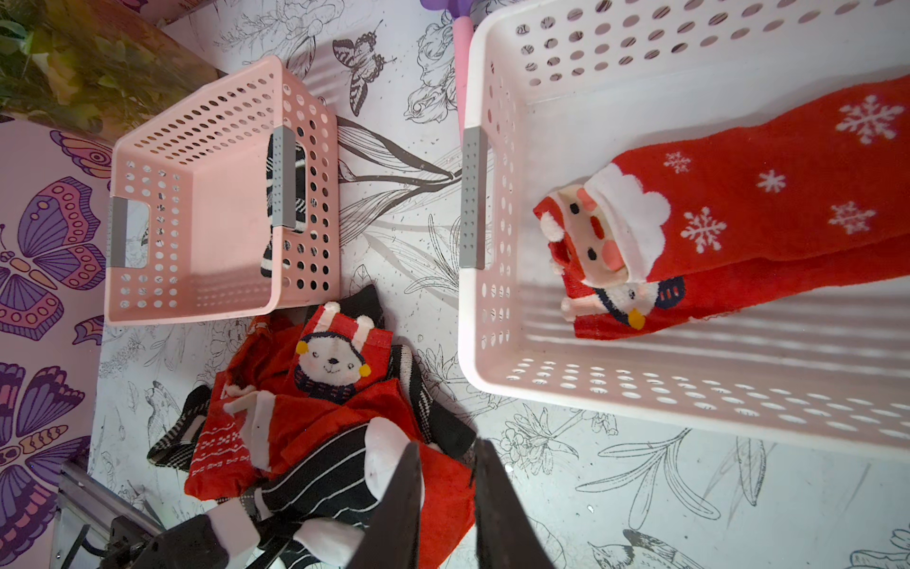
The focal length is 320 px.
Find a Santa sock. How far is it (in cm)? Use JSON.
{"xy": [794, 188], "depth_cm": 17.0}
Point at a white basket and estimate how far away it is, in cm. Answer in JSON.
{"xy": [794, 370], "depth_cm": 18.4}
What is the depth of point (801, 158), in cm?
16.9
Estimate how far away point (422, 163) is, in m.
0.303
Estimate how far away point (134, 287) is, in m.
0.389
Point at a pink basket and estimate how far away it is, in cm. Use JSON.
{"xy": [191, 160], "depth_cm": 42.9}
